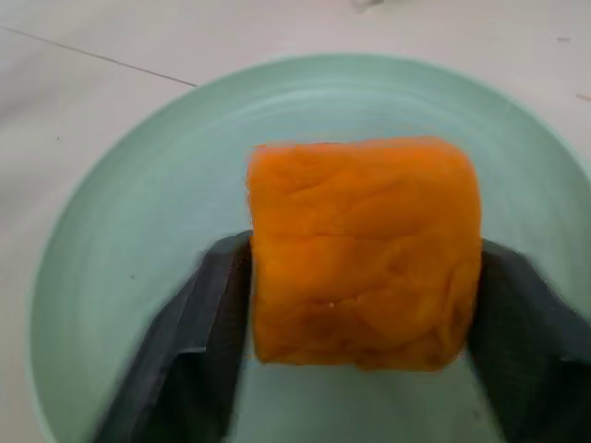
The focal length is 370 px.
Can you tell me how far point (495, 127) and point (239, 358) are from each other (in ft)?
0.47

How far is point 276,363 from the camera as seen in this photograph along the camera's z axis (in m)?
0.08

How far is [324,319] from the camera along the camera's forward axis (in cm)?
7.5

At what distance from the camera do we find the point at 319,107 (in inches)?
7.47

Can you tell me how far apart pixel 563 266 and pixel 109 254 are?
6.73 inches

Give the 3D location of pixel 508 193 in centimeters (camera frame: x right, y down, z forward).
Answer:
(8.4, -1.1, 14.0)

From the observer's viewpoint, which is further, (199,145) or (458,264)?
(199,145)

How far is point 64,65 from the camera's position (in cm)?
29.6

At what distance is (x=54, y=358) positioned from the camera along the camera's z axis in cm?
12.3

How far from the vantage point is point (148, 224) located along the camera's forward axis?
0.16 metres

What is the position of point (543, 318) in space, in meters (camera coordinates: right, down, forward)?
(0.043, 0.017, 0.062)

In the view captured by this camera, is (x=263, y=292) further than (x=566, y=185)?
No

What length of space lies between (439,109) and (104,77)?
242mm

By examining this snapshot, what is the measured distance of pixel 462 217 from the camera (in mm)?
74

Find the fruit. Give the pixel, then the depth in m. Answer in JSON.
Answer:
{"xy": [365, 249], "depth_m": 0.074}

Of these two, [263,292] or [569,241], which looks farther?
[569,241]

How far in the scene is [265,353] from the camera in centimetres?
8.0

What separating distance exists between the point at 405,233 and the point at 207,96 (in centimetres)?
15.2
